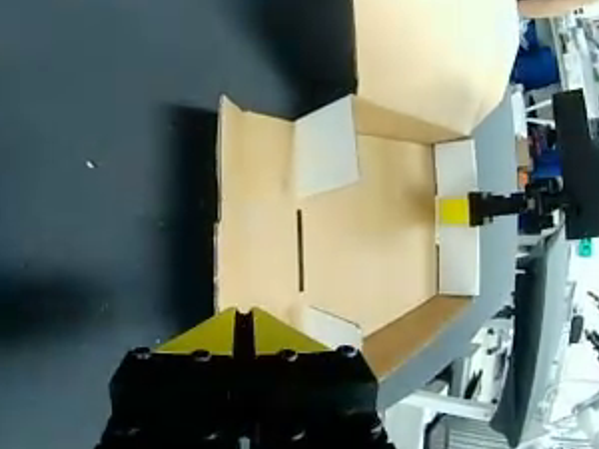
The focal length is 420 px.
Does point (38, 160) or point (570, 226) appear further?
point (570, 226)

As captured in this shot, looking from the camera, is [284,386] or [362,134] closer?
[284,386]

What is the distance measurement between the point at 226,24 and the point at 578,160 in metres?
0.259

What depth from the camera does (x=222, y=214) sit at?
175 millimetres

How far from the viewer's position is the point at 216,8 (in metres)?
0.177

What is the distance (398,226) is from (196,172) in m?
0.178

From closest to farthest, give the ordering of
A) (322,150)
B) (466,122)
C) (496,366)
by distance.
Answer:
1. (322,150)
2. (466,122)
3. (496,366)

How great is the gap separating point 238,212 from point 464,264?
0.241 metres

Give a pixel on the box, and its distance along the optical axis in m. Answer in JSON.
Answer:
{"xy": [354, 228], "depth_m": 0.260}

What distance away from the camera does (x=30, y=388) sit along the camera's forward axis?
0.390 feet

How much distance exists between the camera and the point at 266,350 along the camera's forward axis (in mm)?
98

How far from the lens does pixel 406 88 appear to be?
22.8 centimetres

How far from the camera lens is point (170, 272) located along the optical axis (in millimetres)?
164

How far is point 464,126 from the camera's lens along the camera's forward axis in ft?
1.046

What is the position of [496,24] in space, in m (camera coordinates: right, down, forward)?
(0.163, -0.151, 0.285)

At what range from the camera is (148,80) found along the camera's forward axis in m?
0.152

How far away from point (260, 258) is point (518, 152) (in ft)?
14.023

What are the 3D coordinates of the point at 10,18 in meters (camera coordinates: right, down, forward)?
(-0.098, -0.068, 0.106)
